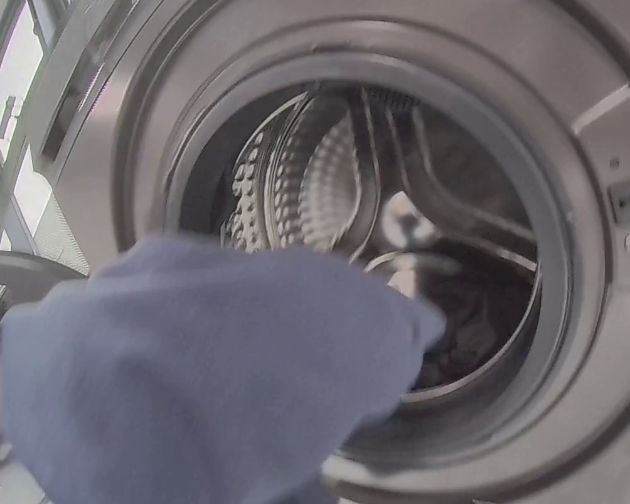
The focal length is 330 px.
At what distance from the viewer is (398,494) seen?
0.244 metres

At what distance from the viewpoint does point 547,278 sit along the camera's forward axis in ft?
0.518

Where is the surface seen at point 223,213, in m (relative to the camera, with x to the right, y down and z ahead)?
(-0.088, -0.039, 0.315)

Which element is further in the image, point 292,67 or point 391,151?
point 391,151

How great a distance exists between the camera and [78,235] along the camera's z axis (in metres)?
0.350

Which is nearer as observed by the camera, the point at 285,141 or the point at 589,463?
the point at 589,463

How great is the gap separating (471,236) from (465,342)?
18.7 cm

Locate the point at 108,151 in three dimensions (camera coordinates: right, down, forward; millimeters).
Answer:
(-191, -104, 280)

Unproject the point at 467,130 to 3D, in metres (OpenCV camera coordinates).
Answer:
(0.076, -0.065, 0.159)

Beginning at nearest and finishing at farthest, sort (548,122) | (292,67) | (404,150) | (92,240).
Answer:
(548,122)
(292,67)
(92,240)
(404,150)

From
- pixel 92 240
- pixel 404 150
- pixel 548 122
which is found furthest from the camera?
pixel 404 150

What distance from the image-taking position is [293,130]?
541 millimetres

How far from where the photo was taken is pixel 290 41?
0.621ft

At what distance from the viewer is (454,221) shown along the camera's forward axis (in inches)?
17.13

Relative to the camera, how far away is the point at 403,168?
0.447 metres

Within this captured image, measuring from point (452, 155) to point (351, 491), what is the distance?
0.433 m

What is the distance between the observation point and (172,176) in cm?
25.5

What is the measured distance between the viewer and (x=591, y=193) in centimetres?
13.9

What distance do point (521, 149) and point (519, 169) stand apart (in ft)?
0.033

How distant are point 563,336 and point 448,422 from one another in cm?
11.7

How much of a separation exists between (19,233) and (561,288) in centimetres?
291.1

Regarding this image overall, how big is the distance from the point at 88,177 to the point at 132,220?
0.250 feet
